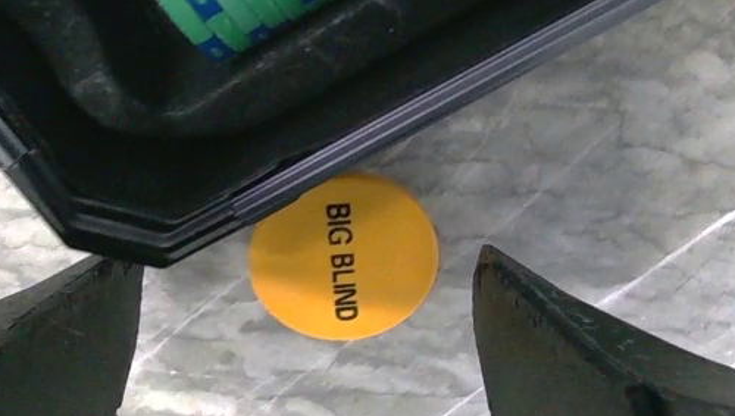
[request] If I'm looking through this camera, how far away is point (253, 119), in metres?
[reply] 0.107 m
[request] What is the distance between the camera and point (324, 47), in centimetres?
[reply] 10.2 cm
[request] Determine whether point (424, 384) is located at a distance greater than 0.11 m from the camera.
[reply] yes
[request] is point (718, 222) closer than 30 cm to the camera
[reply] yes
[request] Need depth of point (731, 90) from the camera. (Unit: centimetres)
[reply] 15.2 cm
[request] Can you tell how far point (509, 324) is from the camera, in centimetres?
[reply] 11.9 cm
